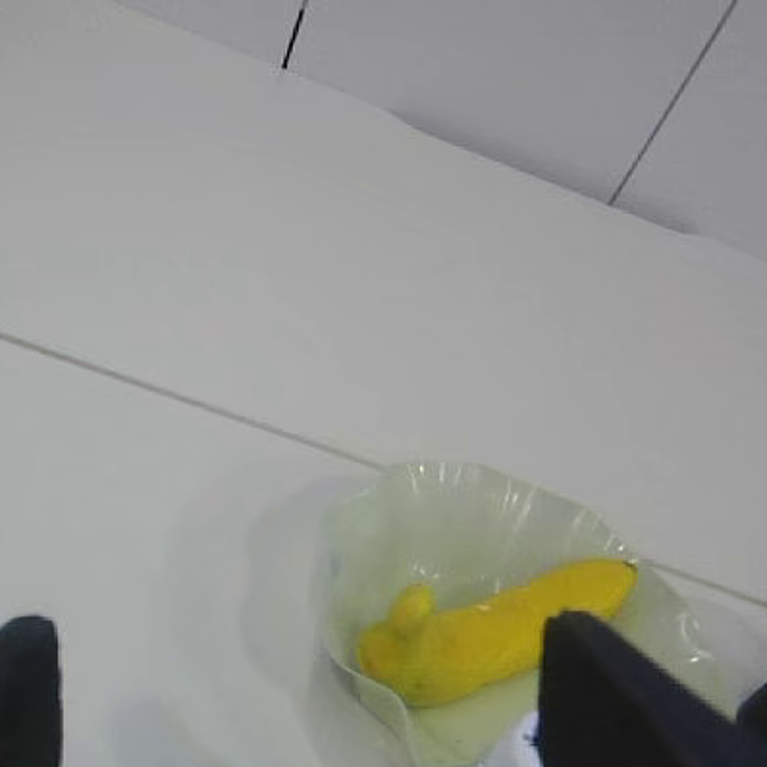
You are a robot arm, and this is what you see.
Q: Tell me if the pale green plate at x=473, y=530 is further right than the fingers. Return a boolean.
A: True
Q: How far must you still advance to be level with the pale green plate? I need it in centimetres.
A: 36.8
